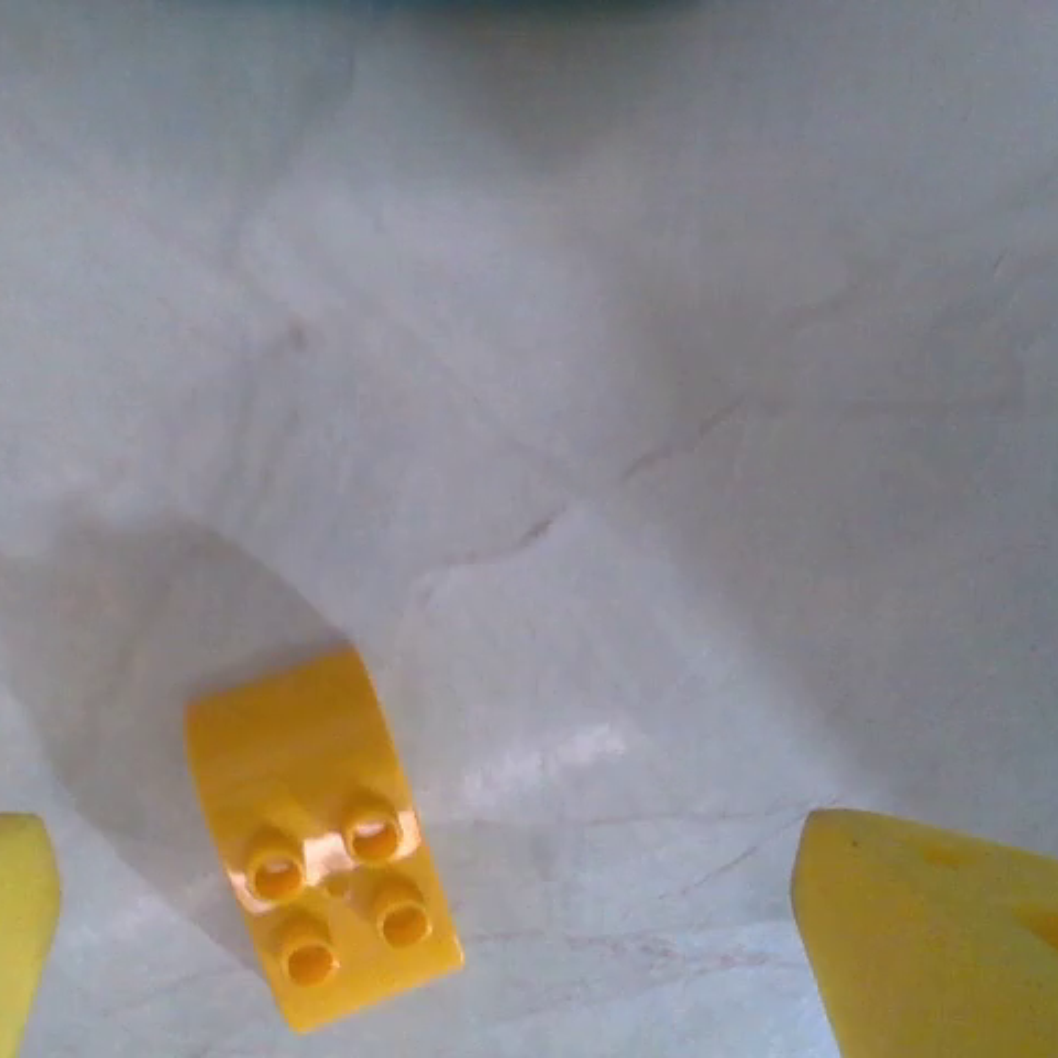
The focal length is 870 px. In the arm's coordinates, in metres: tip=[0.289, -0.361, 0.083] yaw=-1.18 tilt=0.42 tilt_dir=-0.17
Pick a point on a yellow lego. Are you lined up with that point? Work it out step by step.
Yellow lego: at (322, 847)
Where the gripper would land: (354, 719)
Error right in the image ≈ -0.006 m
Error up in the image ≈ -0.019 m
Image right, in the arm's axes = (cos(yaw), sin(yaw)) = (cos(-1.18), sin(-1.18)) = (0.381, -0.925)
Image up, in the arm's axes = (-sin(yaw), cos(yaw)) = (0.925, 0.381)
Move = error right × image right + error up × image up = -0.006 × (0.381, -0.925) + (-0.019) × (0.925, 0.381) = (-0.020, -0.002) m
Goal = tip + move = (0.289, -0.361) + (-0.020, -0.002) = (0.269, -0.363) m
Length of the move = √((-0.020)² + (-0.002)²) = 0.02010 m
Lined up (within 0.02 m)? 0.02010 ≥ 0.02, so no
